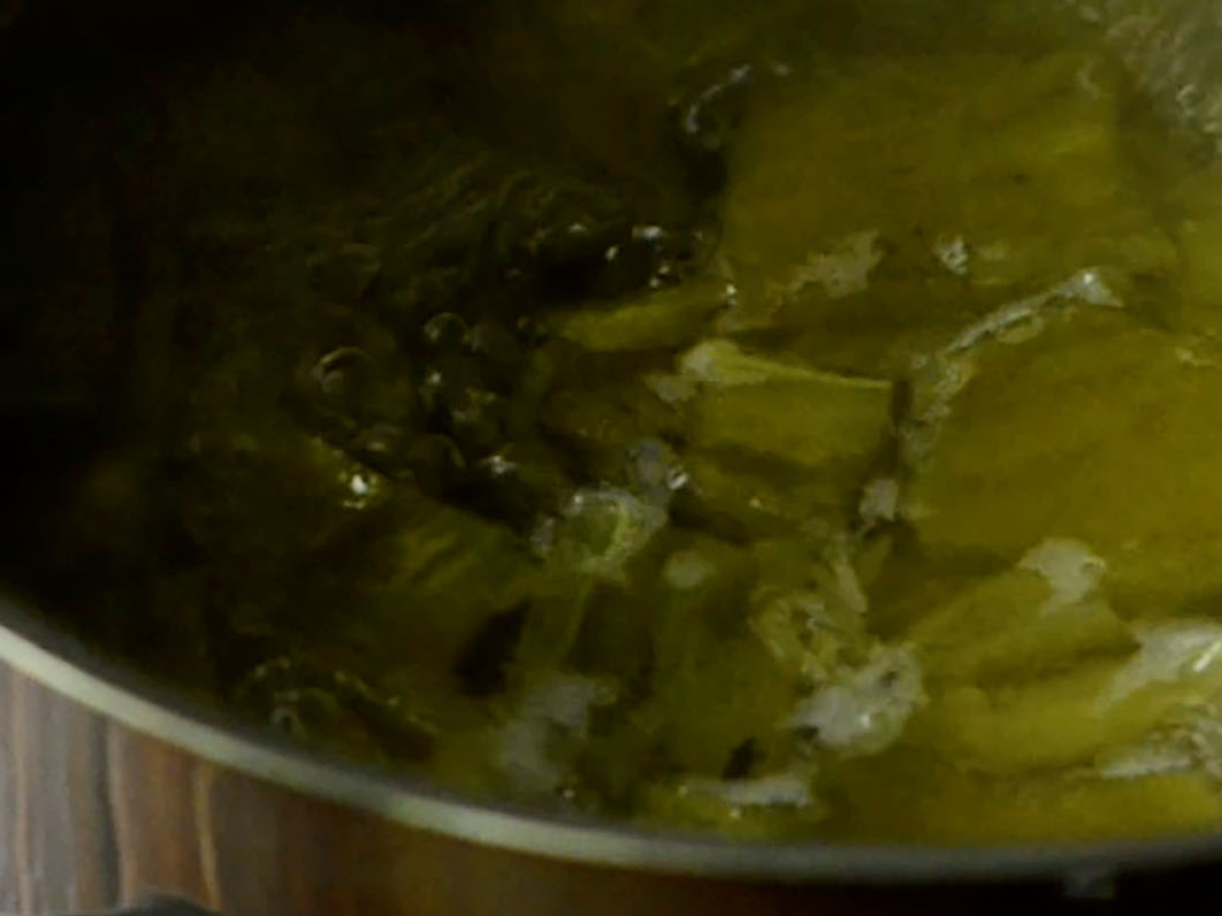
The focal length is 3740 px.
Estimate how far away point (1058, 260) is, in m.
0.49
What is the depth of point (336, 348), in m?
0.47
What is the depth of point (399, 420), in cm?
47.0
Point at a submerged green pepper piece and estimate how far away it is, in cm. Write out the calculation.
Location: (932, 183)
Edge pixels: (726, 204), (1122, 167)
Apparent span = sqrt((1122 - 726)^2 + (204 - 167)^2) = 398 px
Real span: about 5.3 cm
Distance = focal length * real span / apparent span = 3740 * 5.3 / 398 = 49.8 cm
